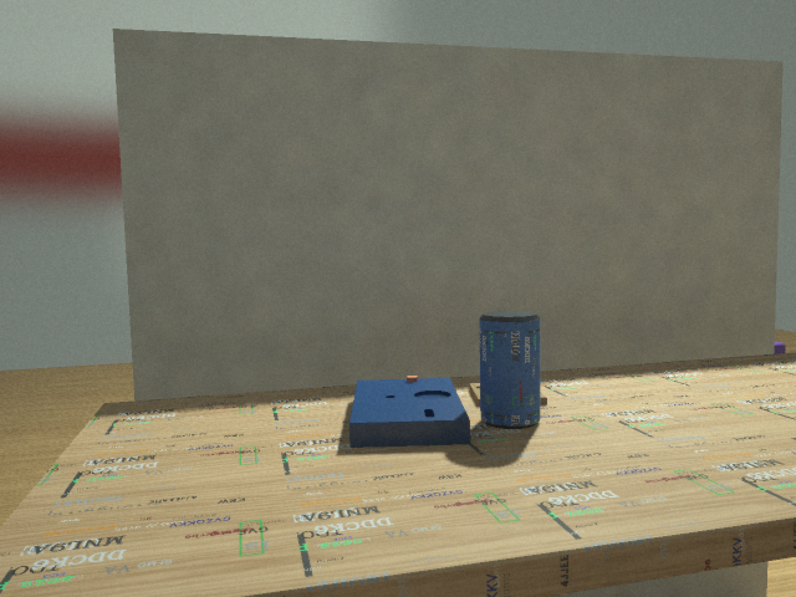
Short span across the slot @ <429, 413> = 0.4 in
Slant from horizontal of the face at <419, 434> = 90 deg
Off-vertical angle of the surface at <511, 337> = 0 deg
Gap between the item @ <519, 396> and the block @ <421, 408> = 0.9 in
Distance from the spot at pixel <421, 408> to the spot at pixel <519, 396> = 4.2 in
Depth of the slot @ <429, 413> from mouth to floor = 0.3 in
